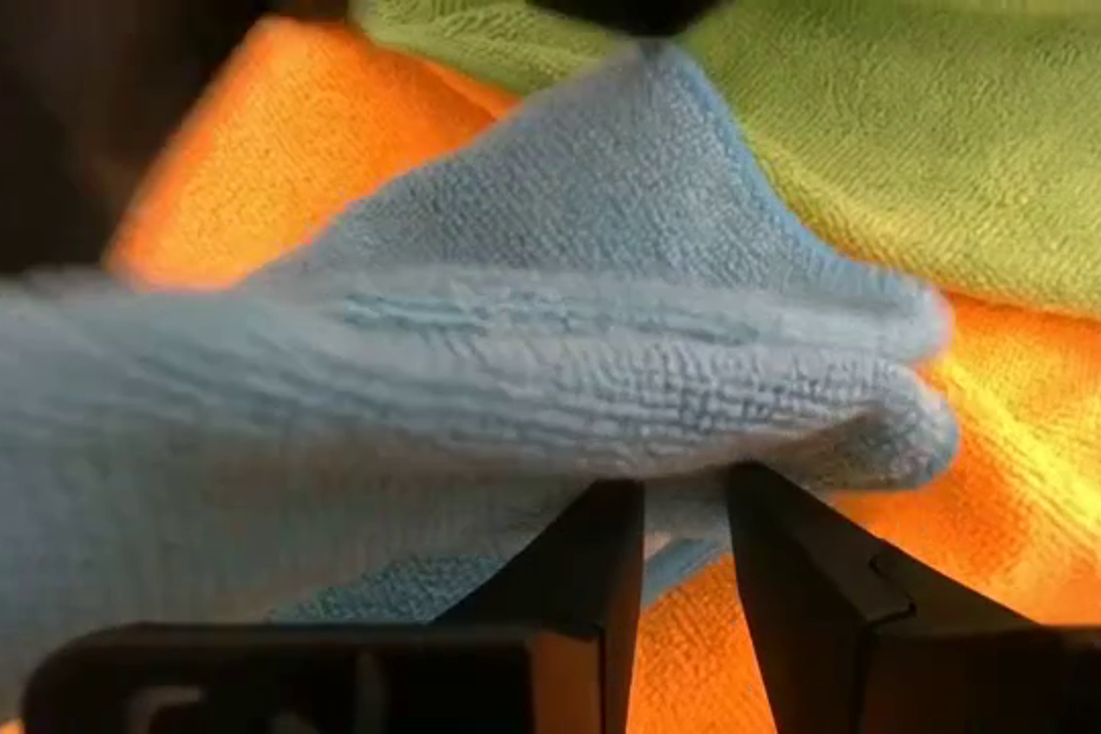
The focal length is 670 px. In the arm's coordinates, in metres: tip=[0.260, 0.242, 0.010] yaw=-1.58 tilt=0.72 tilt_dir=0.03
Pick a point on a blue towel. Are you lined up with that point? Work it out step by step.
Blue towel: at (669, 467)
Going straight down, the gripper lands at: (695, 484)
Gap right in the picture ≈ -0.004 m
Gap up in the picture ≈ 0.000 m
Picture right, in the arm's axes = (cos(yaw), sin(yaw)) = (cos(-1.58), sin(-1.58)) = (-0.009, -1.000)
Picture up, in the arm's axes = (-sin(yaw), cos(yaw)) = (1.000, -0.009)
Move = gap right × picture right + gap up × picture up = -0.004 × (-0.009, -1.000) + 0.000 × (1.000, -0.009) = (0.000, 0.004) m
Goal = tip + move = (0.260, 0.242) + (0.000, 0.004) = (0.260, 0.246) m
Distance to move = √(0.000² + 0.004²) = 0.004 m
Lined up (within 0.02 m)? 0.004 < 0.02, so yes
